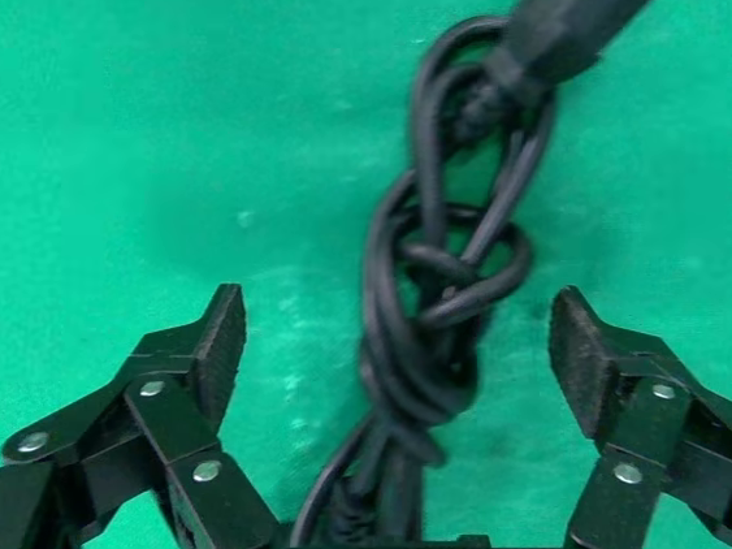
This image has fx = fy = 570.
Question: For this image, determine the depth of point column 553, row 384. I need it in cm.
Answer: 18.8 cm

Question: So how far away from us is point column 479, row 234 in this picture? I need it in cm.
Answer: 15.4 cm

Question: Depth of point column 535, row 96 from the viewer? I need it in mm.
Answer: 143 mm

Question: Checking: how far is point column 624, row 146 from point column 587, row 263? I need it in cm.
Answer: 3.7 cm

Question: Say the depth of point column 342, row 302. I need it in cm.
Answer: 18.5 cm

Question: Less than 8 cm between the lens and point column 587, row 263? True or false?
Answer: false

